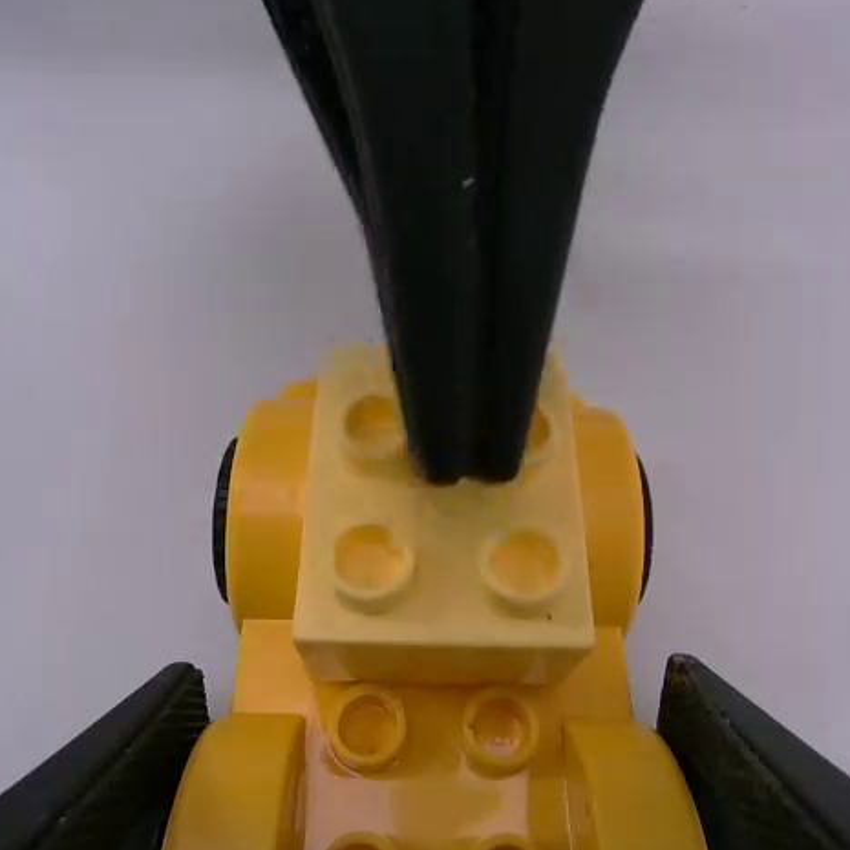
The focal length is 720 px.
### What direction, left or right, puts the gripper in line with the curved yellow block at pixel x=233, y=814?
left

